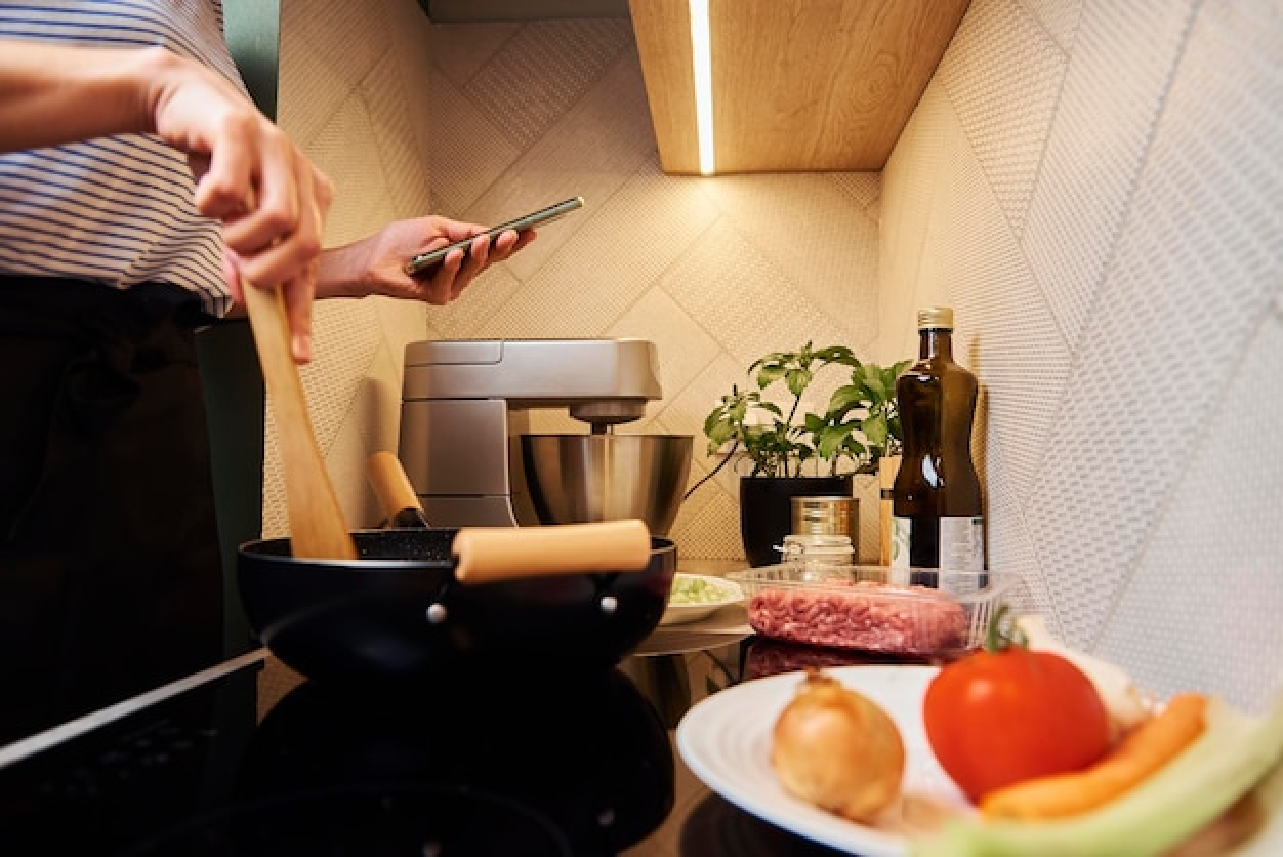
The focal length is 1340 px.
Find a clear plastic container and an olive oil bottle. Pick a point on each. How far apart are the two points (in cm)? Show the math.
Clear plastic container: at (874, 607), depth ~ 107.5 cm
Olive oil bottle: at (937, 458), depth ~ 124.1 cm
Offset across the image ~ 14.6 cm
Depth offset = 124.1 - 107.5 = 16.6 cm
Straight-line distance = sqrt(offset across the image**2 + depth offset**2) = sqrt(14.6**2 + 16.6**2) = 22.1 cm
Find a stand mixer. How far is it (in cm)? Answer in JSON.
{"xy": [521, 464], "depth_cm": 174.9}
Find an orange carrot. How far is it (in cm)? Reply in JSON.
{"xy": [1105, 769], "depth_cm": 62.9}
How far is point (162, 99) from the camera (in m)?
0.846
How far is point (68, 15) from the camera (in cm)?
103.8
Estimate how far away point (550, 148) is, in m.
2.110
